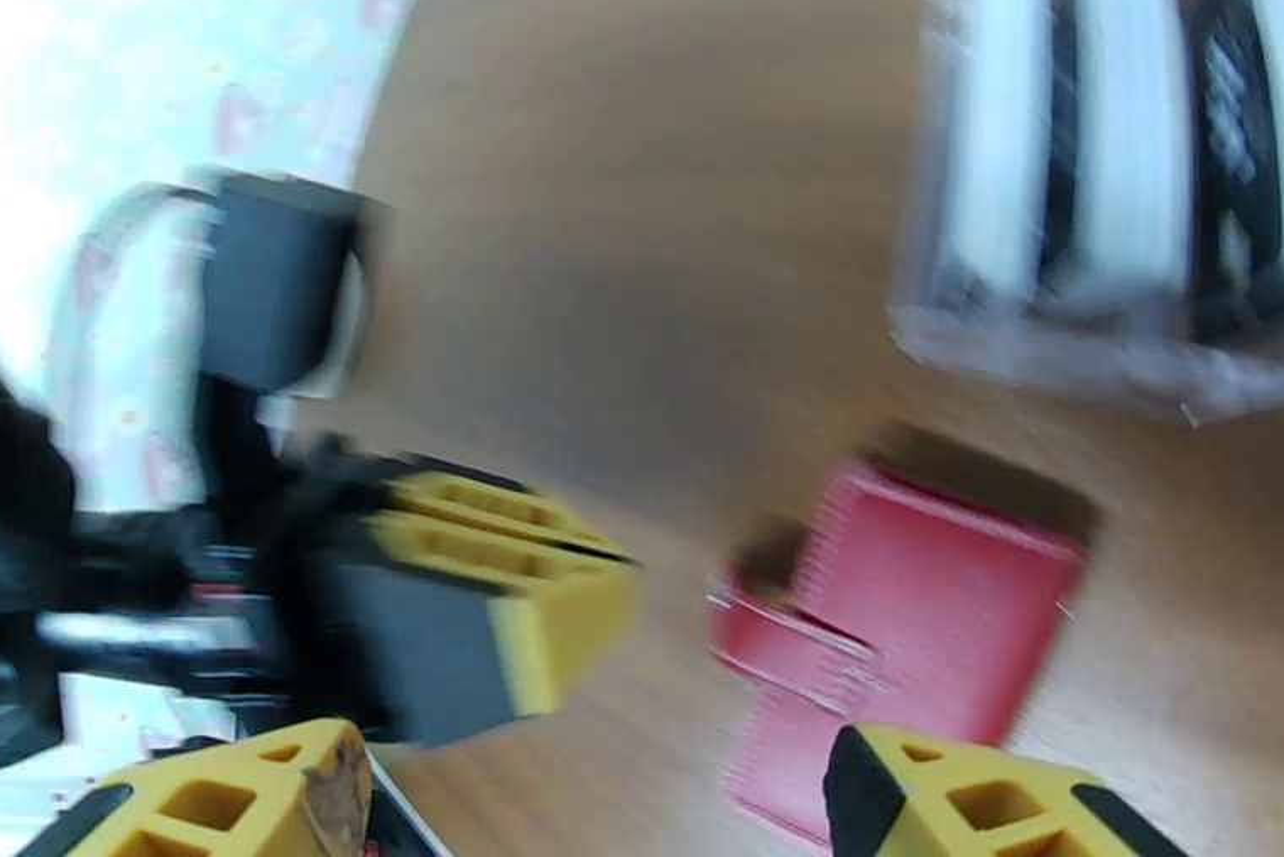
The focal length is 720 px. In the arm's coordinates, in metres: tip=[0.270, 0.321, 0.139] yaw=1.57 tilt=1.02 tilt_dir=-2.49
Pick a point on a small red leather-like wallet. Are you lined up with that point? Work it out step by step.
Small red leather-like wallet: at (919, 616)
Spot straight below the gripper: (931, 649)
Offset right in the image ≈ -0.003 m
Offset up in the image ≈ 0.010 m
Image right, in the arm's axes = (cos(yaw), sin(yaw)) = (cos(1.57), sin(1.57)) = (0.001, 1.000)
Image up, in the arm's axes = (-sin(yaw), cos(yaw)) = (-1.000, 0.001)
Move = offset right × image right + offset up × image up = -0.003 × (0.001, 1.000) + 0.010 × (-1.000, 0.001) = (-0.010, -0.003) m
Goal = tip + move = (0.270, 0.321) + (-0.010, -0.003) = (0.260, 0.318) m
Distance to move = √((-0.010)² + (-0.003)²) = 0.010 m
Lined up (within 0.02 m)? 0.010 < 0.02, so yes
